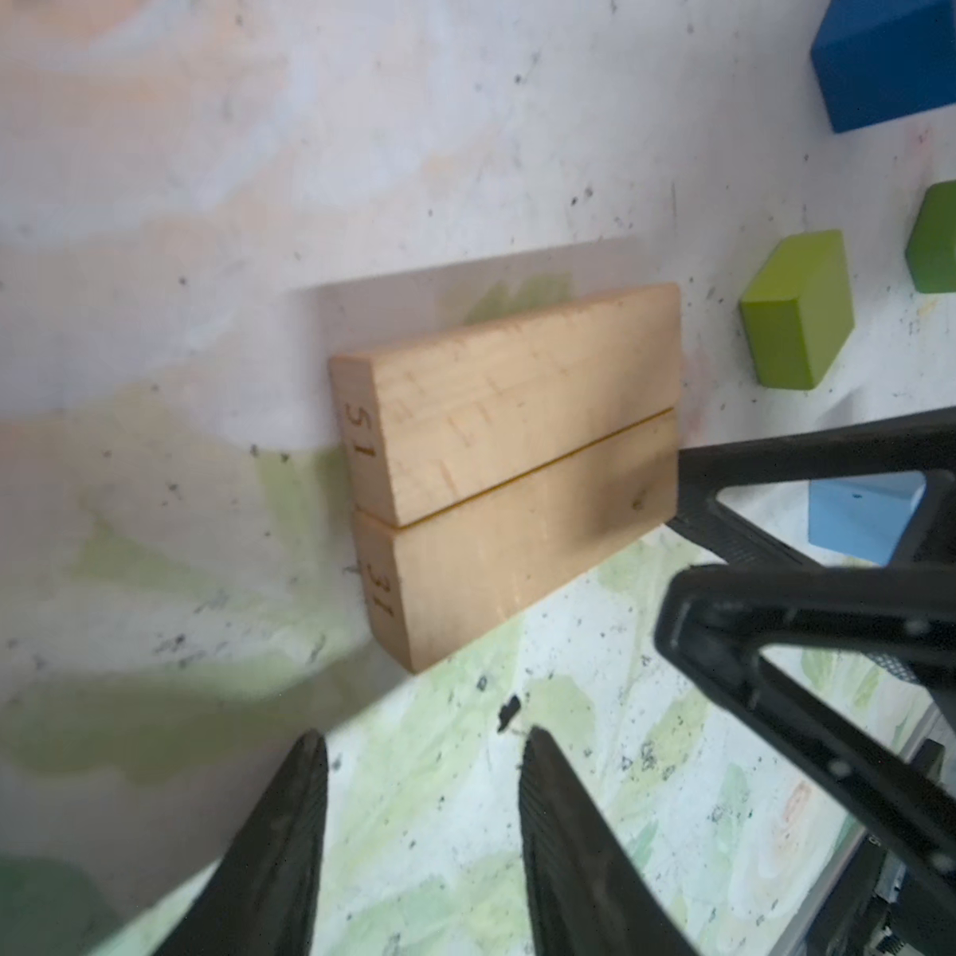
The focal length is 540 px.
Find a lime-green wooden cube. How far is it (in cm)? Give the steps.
Pixel: (797, 311)
Opposite edges: (786, 238), (808, 390)
Apparent size = √((808 - 786)² + (390 - 238)²) = 154 px
Real size ≈ 4.2 cm
Distance = focal length · real size / apparent size = 540 · 4.2 / 154 = 14.7 cm
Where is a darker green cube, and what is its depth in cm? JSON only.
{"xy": [942, 237], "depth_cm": 21.0}
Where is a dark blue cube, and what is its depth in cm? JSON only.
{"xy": [899, 60], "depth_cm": 14.5}
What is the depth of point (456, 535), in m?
0.088
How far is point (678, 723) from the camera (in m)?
0.174
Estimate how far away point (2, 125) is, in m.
0.060
